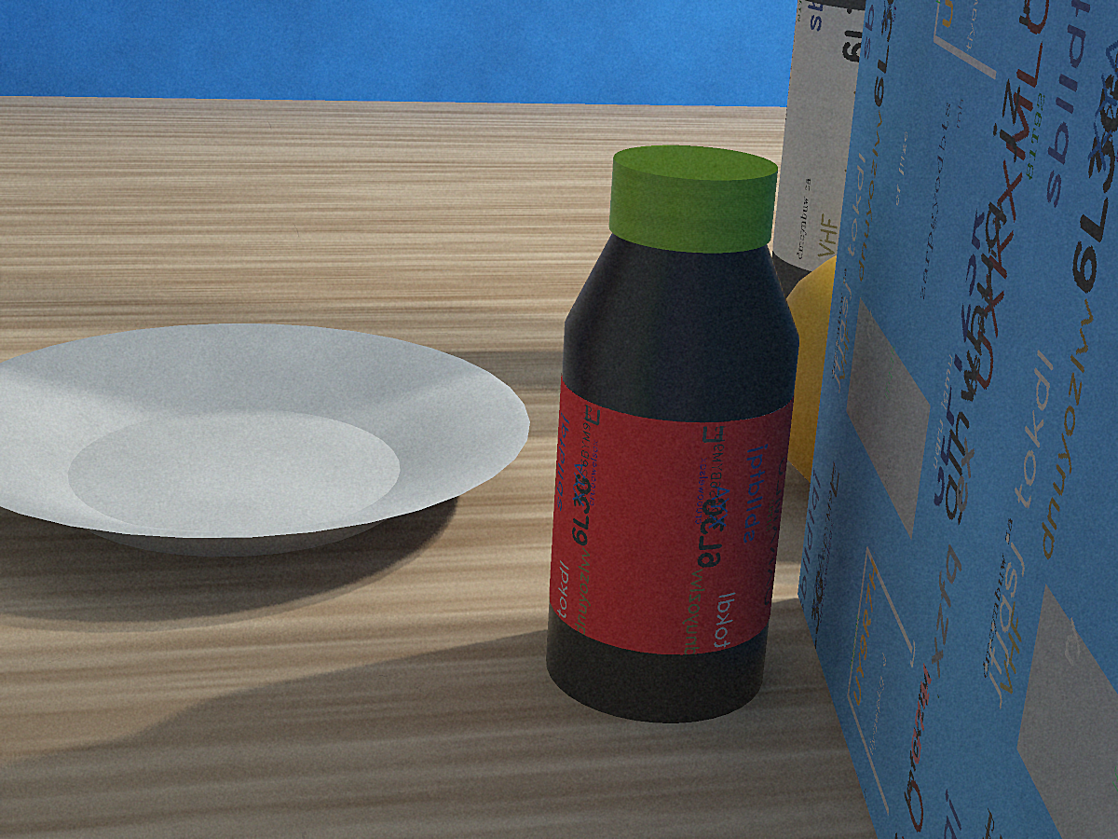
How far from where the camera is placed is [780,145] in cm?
86.1

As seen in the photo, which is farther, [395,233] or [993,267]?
[395,233]

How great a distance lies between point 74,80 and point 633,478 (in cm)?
67.8

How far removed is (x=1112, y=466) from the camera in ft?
0.586

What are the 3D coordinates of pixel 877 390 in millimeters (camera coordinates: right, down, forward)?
(58, -5, 295)

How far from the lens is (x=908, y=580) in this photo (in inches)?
10.47

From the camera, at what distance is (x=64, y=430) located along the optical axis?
41.7cm

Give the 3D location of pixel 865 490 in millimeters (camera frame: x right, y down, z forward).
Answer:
(57, 13, 301)

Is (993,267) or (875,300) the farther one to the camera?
(875,300)

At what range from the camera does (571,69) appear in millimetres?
940

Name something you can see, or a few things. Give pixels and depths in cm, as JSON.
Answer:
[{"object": "bottle", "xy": [673, 443], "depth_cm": 29.2}]

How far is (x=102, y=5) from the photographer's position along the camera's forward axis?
87.3 cm

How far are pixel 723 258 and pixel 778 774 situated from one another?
9.4cm

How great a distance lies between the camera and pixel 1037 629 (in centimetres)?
20.1

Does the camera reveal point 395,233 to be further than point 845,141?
Yes

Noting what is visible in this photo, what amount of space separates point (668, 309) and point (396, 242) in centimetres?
36.0

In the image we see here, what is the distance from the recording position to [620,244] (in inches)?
11.63

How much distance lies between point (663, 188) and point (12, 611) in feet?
0.542
